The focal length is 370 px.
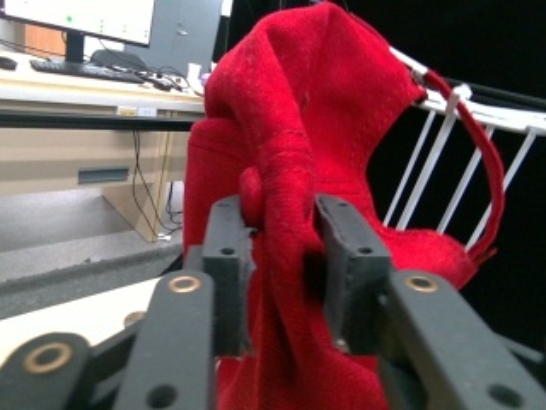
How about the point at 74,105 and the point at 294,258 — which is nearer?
the point at 294,258

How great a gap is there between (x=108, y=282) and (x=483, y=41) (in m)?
1.506

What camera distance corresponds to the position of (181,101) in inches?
60.86

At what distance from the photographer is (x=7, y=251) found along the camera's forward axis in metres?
1.449

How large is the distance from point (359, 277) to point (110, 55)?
2.120 metres

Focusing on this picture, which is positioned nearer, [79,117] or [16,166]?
[79,117]

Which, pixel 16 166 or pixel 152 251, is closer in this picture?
pixel 16 166

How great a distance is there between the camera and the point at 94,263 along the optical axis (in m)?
1.539

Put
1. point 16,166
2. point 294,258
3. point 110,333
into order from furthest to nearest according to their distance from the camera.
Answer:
point 16,166, point 110,333, point 294,258

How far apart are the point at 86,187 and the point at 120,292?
1.057m

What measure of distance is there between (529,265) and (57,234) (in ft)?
5.805

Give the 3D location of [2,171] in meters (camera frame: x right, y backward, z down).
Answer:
(-0.954, -1.220, -0.118)

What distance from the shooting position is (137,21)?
5.298 ft

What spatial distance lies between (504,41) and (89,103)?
1288 mm

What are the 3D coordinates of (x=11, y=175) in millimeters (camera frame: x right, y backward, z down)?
(-939, -1243, -107)

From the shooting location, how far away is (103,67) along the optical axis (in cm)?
165.2

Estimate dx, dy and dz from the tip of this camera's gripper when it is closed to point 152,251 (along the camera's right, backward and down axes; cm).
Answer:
(-58.1, -162.7, 21.8)

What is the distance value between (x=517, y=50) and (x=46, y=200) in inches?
81.91

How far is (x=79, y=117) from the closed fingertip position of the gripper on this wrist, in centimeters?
110.7

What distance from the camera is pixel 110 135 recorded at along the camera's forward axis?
143.7 cm

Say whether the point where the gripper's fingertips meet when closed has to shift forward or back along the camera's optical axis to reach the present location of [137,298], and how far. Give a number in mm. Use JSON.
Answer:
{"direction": "forward", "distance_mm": 460}

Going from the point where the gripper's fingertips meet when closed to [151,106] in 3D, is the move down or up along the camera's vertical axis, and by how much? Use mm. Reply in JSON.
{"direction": "up", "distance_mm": 404}

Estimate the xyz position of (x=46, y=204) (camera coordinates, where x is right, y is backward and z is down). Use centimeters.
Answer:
(-120.0, -186.0, -0.5)

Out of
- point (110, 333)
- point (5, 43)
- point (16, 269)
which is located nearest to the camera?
point (110, 333)

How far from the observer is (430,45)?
110.7 centimetres

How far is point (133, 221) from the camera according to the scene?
1.868 metres

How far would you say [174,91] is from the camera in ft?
5.404
